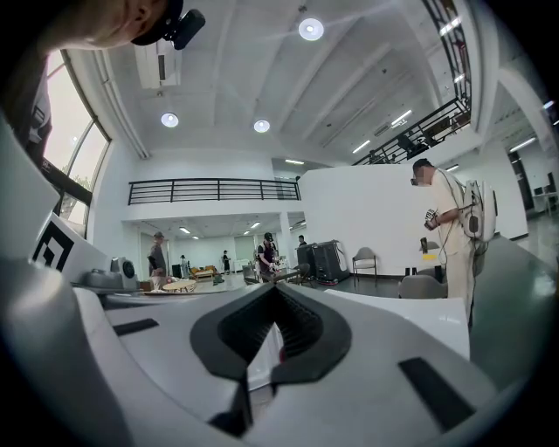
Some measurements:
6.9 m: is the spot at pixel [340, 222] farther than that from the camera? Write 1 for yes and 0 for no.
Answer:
0
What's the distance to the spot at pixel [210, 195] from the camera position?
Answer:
4.11 m
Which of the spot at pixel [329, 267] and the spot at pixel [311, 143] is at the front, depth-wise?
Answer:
The spot at pixel [329, 267]
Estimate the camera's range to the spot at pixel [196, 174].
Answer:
4.03 m
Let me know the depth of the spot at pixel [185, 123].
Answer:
3.93 m
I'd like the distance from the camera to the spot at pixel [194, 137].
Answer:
4.17 m
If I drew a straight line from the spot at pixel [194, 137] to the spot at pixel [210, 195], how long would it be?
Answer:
2.63 m
